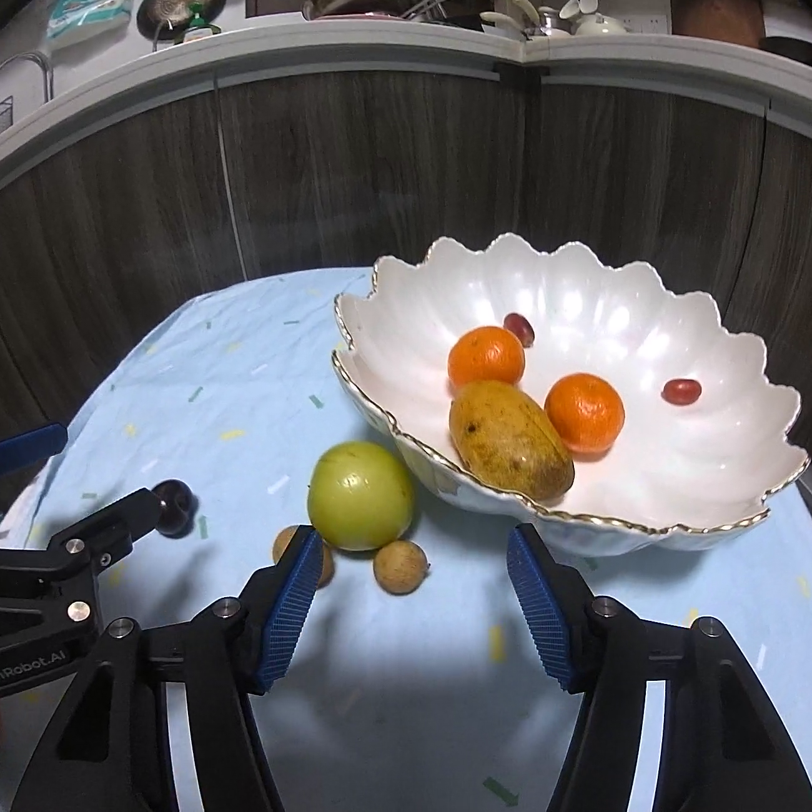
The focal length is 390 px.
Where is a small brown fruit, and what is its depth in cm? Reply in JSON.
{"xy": [400, 565], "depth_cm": 14.9}
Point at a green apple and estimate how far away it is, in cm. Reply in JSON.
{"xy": [359, 493], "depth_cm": 15.0}
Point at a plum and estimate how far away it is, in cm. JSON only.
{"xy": [175, 500], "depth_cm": 16.9}
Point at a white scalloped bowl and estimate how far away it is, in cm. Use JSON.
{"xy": [596, 293], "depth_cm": 28.9}
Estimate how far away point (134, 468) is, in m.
0.204
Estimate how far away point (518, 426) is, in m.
0.168
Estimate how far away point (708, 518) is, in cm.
13.1
